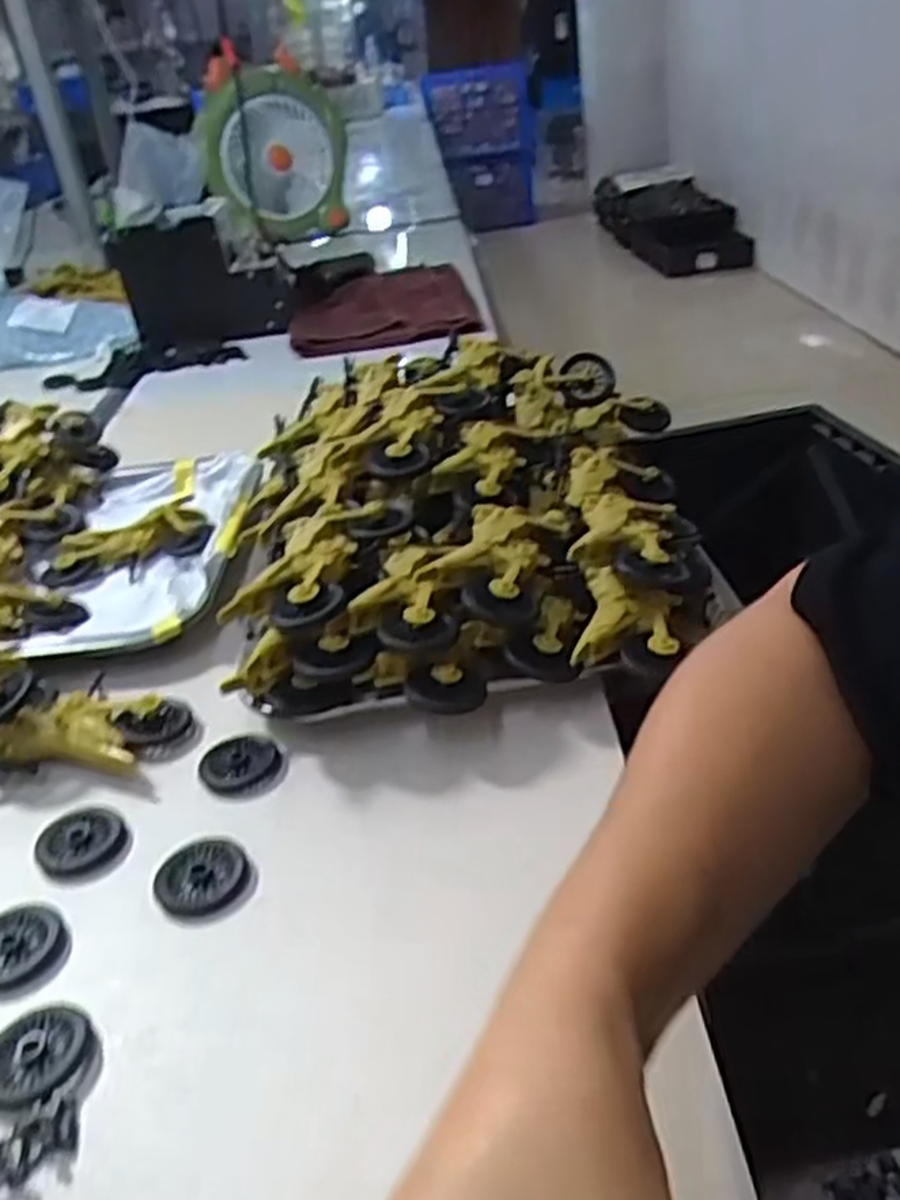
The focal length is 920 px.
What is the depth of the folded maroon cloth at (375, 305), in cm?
113.8
